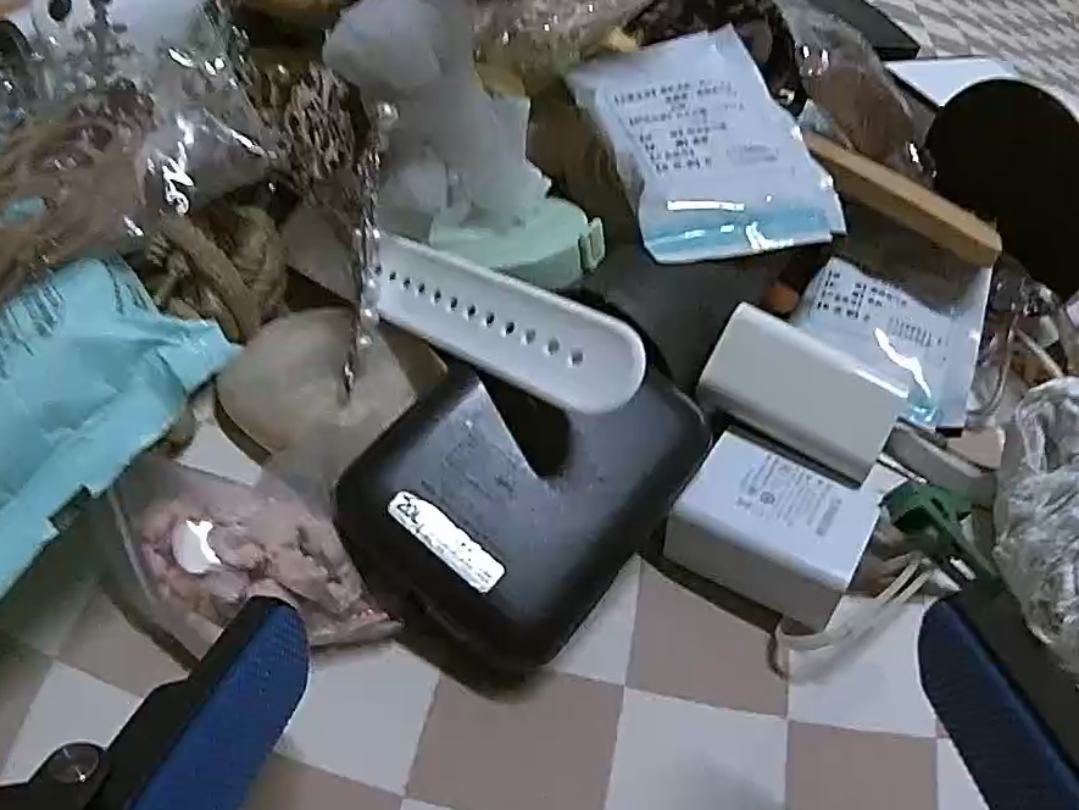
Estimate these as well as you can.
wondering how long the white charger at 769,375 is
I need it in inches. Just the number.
1.9
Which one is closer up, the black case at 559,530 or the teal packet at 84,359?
teal packet
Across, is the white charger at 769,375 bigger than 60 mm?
no
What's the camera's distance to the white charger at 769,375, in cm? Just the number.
18.2
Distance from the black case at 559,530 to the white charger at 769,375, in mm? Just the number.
67
